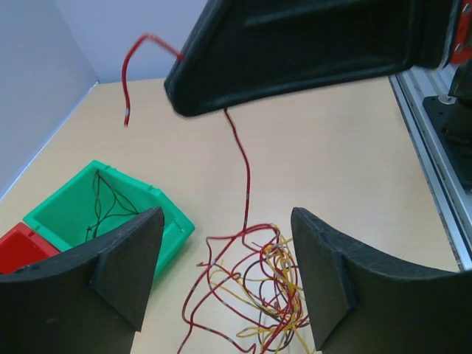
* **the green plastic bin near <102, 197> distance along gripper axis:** 16.9 centimeters
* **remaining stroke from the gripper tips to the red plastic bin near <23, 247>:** 8.3 centimeters
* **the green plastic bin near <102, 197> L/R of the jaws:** Left
